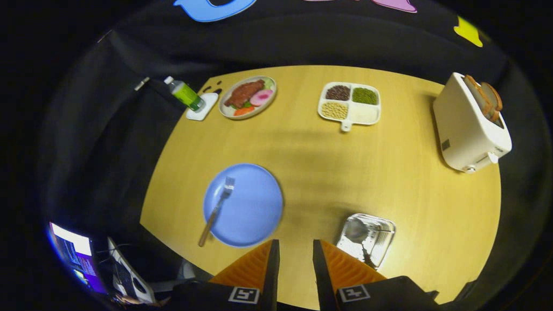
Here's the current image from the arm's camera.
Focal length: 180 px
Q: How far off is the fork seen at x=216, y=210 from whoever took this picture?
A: Somewhere near 40.1 cm.
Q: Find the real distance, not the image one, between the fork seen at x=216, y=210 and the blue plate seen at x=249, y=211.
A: approx 8.9 cm
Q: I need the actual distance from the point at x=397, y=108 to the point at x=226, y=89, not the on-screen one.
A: Approximately 62.4 cm.
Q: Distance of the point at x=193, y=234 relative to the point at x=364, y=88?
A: They're about 68.1 cm apart.
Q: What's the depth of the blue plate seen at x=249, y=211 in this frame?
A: The depth is 38.4 cm.
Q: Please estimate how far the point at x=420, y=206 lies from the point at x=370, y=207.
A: ~11.3 cm
